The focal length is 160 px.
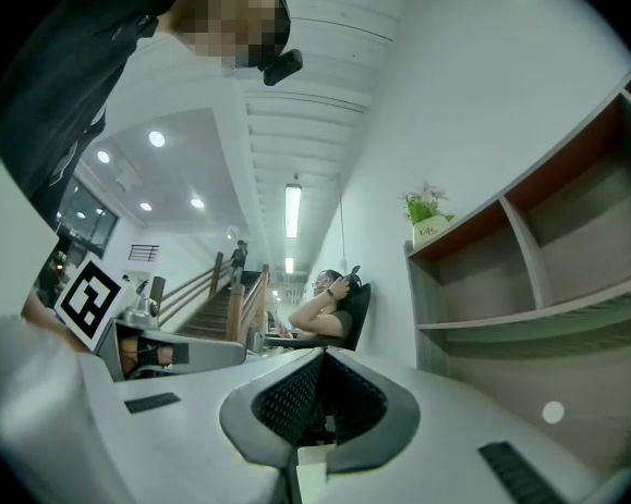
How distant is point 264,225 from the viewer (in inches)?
124.62

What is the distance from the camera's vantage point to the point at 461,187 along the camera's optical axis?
0.40 m

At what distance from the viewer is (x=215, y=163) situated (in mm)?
2002

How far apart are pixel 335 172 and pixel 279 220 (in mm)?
1431

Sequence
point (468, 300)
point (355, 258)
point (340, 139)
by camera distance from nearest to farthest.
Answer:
point (468, 300)
point (355, 258)
point (340, 139)

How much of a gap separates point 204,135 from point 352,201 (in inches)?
77.58

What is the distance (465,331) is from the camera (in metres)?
0.31

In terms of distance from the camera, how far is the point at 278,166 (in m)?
2.05

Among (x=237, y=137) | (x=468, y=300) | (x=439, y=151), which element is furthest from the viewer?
(x=237, y=137)

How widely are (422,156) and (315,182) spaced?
6.048 ft

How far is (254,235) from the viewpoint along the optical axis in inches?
126.31

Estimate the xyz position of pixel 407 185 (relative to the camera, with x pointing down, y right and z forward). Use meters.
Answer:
(-0.327, 0.433, 0.699)

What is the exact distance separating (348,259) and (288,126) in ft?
5.14

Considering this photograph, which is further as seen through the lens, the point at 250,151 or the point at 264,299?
the point at 264,299

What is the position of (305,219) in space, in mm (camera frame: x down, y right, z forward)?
(-604, -183, 3024)

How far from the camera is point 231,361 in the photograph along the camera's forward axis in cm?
14.0

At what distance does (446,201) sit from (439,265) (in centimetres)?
21.0

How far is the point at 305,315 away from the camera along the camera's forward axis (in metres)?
0.69

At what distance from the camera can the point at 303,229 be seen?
3.29m

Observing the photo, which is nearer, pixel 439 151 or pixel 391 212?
pixel 439 151

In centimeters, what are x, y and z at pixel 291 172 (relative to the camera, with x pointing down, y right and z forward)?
(-108.3, -33.2, 214.0)

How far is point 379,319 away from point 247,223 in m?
2.70
